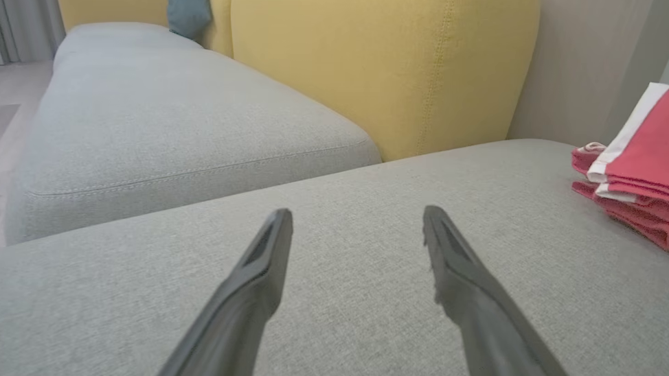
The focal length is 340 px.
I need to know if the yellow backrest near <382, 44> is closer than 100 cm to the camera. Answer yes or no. Yes
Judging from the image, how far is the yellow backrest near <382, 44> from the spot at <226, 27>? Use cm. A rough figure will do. Approximately 105 cm.
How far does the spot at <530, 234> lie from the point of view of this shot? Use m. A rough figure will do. Somewhere near 0.28 m.
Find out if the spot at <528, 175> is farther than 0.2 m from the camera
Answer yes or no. Yes
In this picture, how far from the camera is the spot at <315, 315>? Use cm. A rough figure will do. Looks like 20 cm.
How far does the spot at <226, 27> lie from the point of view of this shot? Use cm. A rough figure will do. The spot at <226, 27> sits about 144 cm away.
